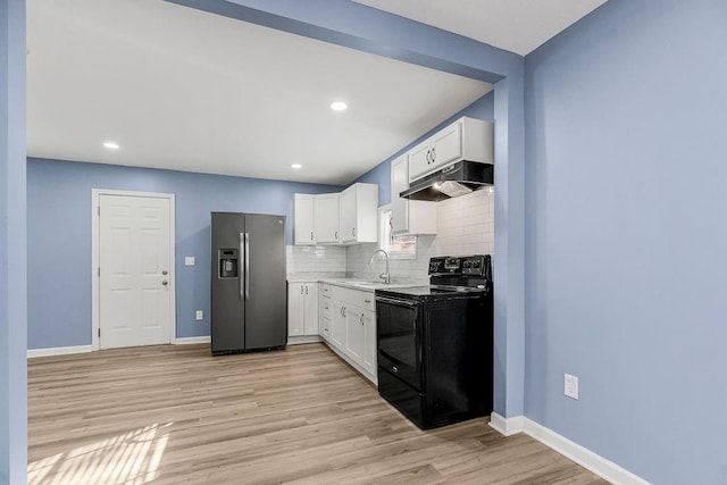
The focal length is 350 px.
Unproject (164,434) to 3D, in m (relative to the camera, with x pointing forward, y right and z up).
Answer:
(2.45, -1.38, -1.33)

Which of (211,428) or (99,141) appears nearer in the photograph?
(211,428)

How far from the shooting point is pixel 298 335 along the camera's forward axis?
5.11 m

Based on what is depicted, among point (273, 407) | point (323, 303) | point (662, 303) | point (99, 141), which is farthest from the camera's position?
point (323, 303)

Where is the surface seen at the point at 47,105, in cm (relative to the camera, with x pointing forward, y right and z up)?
(299, -267, 116)

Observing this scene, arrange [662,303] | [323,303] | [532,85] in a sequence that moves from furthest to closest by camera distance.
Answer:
1. [323,303]
2. [532,85]
3. [662,303]

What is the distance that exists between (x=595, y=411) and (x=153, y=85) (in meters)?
3.65

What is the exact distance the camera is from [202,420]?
8.71 ft

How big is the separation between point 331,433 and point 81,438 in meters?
1.68

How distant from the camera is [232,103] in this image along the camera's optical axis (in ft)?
9.86

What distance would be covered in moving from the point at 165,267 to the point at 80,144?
1845 millimetres

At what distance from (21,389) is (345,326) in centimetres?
290

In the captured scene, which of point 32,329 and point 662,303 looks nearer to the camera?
point 662,303

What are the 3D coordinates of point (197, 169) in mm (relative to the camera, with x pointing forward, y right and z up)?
(5117, -2407, 1051)

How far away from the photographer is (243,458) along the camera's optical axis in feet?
6.98

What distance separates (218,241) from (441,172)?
3179 mm

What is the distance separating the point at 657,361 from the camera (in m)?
1.67

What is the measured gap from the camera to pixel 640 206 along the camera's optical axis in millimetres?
1764

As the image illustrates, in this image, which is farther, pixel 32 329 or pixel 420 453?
pixel 32 329

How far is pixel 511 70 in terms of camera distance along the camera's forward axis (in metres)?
2.44

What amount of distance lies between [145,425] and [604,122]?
3589mm

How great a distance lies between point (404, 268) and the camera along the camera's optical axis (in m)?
4.23

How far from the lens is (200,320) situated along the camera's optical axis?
5.20 m
